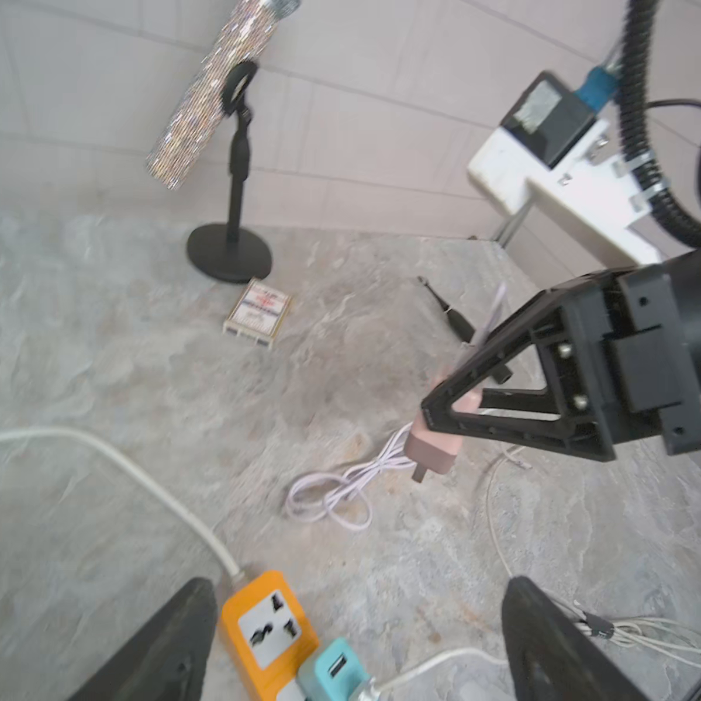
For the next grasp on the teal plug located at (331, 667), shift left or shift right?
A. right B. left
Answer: B.
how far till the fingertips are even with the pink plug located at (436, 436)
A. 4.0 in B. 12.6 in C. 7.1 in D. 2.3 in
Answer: A.
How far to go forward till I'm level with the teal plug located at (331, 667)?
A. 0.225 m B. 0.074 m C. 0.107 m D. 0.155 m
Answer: B.
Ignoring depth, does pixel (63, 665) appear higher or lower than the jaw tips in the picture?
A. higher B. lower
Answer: B.
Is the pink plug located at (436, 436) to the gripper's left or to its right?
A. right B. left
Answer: A.
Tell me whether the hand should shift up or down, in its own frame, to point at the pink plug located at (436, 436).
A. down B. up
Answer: A.
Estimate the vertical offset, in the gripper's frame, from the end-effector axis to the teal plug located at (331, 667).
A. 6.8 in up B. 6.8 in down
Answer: B.
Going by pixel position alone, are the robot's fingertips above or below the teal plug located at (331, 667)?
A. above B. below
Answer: A.
